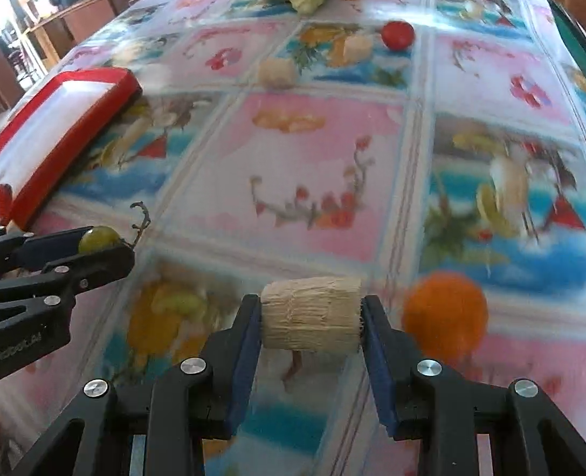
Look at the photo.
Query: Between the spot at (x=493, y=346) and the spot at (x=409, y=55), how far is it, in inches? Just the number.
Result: 9.6
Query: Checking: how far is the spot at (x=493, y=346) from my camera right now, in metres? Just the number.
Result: 0.124
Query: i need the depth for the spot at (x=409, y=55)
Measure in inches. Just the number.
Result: 9.8
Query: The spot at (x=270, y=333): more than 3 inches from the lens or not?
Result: Yes.
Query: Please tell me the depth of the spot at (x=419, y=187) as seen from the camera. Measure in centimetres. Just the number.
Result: 17.5
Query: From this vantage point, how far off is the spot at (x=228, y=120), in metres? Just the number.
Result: 0.232
